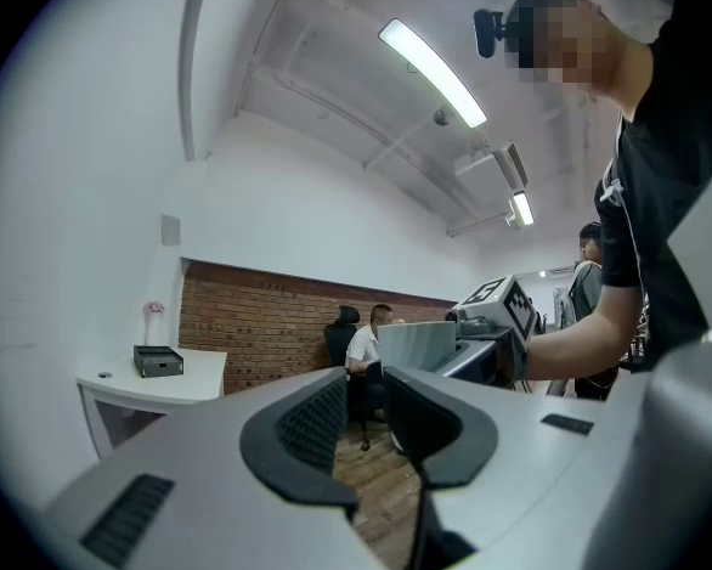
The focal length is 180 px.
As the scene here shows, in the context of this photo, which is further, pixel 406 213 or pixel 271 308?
pixel 406 213

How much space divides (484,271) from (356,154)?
160.41 inches

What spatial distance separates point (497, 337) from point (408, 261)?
96.46 inches

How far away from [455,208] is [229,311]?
146.43 inches

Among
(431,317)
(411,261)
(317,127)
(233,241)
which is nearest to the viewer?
(233,241)

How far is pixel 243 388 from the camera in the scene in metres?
1.318

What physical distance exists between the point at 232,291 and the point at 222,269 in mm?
200

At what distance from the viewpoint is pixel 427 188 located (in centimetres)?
260.1

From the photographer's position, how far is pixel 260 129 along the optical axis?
57.07 inches

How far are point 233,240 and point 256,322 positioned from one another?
0.712m

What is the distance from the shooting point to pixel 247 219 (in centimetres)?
138.0

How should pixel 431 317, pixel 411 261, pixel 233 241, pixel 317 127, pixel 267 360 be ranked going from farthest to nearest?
pixel 431 317, pixel 411 261, pixel 317 127, pixel 267 360, pixel 233 241

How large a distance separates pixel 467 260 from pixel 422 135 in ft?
9.492

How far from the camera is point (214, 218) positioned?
1.229m

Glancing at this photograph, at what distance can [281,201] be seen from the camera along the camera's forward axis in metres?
1.561

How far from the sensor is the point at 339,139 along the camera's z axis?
72.14 inches

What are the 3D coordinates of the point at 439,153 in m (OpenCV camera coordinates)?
(1.130, -1.824, 2.064)

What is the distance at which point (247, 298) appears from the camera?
1.448m

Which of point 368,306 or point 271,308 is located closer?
point 271,308

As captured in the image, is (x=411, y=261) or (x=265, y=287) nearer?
(x=265, y=287)

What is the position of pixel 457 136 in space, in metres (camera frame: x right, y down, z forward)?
(1.258, -1.886, 1.739)

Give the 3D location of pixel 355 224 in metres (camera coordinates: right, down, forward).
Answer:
(-0.011, -0.690, 2.018)

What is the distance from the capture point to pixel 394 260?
2.319 meters
